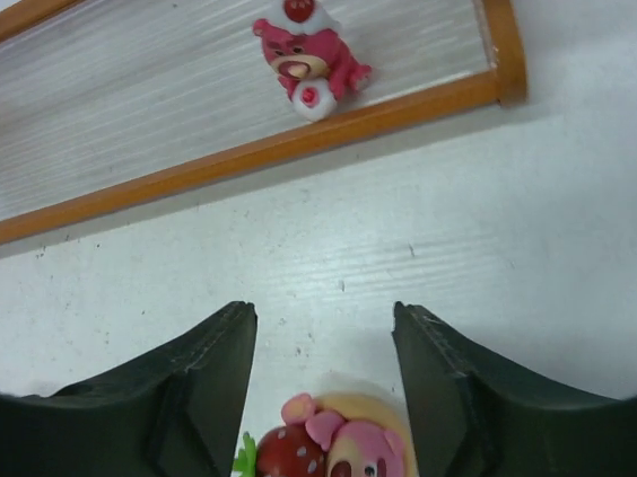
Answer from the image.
Give me the depth of the spot at pixel (x=147, y=209). [centimeters] A rough figure will do. Tell me briefly.

Somewhere near 28 cm.

How far away from the viewer does the strawberry bear toy at (x=329, y=468) sit? [centimeters] A rough figure will do. Tell me briefly.

17 cm or so.

What depth does the camera see the spot at pixel (x=192, y=180) at? [centimeters] A rough figure will do. Answer in a sentence.

The camera is 24 cm from the spot at pixel (x=192, y=180).

Could you tell me how far apart the spot at pixel (x=302, y=229) and the strawberry bear toy at (x=329, y=468) really are? [centimeters] A rough figure will do. Tell me briefly.

Close to 11 cm.

Taking depth into account, what's the distance between the spot at pixel (x=252, y=90) and the spot at pixel (x=565, y=146)? [centimeters] A rough figure will do. Answer in a sentence.

My estimate is 17 cm.

Quick one: depth of the spot at pixel (x=302, y=229)? [centimeters] A rough figure will do. Tell me briefly.

Somewhere near 24 cm.

Depth estimate for the spot at pixel (x=72, y=158), please. [centimeters] A rough figure will do. Tell me briefly.

Estimated at 32 cm.

Say how far the spot at pixel (x=147, y=209) is from the spot at pixel (x=234, y=10). [centimeters] A rough figure will do. Tell me briefly.

Best guess: 14 cm.

